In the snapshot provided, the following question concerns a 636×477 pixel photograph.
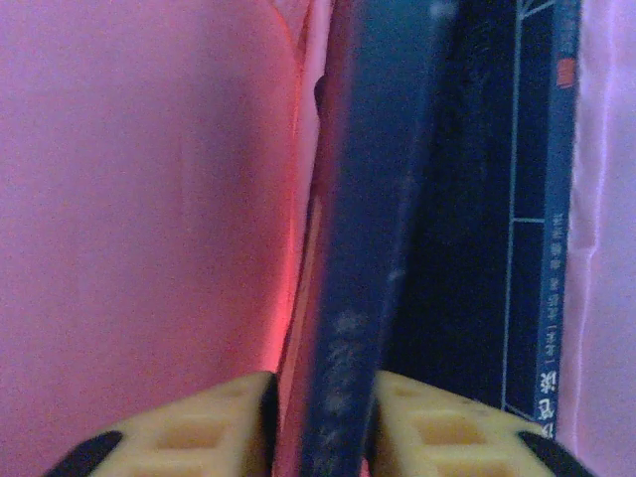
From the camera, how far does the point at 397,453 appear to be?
6.2 cm

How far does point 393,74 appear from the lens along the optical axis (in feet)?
0.19

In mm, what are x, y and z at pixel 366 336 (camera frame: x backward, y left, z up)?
(-63, -8, -15)

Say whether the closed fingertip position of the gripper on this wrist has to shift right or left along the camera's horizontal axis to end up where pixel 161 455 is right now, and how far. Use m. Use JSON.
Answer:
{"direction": "left", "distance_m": 0.024}

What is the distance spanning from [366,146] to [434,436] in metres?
0.05

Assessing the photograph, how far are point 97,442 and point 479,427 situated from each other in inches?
2.48

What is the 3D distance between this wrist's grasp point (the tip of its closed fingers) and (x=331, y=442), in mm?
29

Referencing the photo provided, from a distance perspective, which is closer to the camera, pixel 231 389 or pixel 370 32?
pixel 370 32

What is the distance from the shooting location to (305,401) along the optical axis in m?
0.06

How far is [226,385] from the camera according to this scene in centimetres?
8.3

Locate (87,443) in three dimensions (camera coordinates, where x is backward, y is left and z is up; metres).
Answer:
(-0.061, 0.036, -0.031)

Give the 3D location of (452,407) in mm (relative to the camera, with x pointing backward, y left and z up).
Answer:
(-71, -25, -30)

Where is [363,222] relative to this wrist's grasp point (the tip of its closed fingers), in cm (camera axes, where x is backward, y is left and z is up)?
(3.4, -0.6, 3.8)

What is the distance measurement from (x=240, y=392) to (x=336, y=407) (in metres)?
0.02

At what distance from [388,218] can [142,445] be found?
0.05 m

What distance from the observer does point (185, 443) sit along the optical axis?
0.227 ft

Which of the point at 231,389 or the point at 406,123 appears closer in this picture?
the point at 406,123

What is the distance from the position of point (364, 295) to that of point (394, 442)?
0.03m

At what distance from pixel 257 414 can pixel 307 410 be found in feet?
0.05

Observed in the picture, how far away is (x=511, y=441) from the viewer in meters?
0.06

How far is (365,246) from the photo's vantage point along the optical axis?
6.0 cm

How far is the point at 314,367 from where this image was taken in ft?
0.20

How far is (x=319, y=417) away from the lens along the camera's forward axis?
6.4 cm
